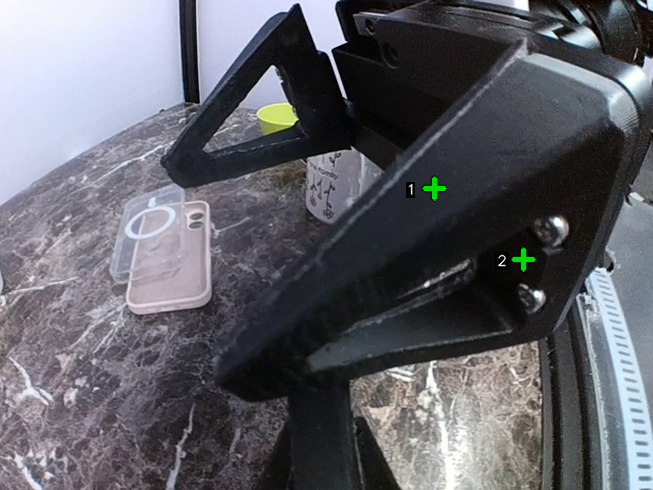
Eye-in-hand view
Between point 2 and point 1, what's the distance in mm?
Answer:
33 mm
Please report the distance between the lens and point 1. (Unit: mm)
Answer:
45 mm
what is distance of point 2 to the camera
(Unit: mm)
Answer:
63 mm
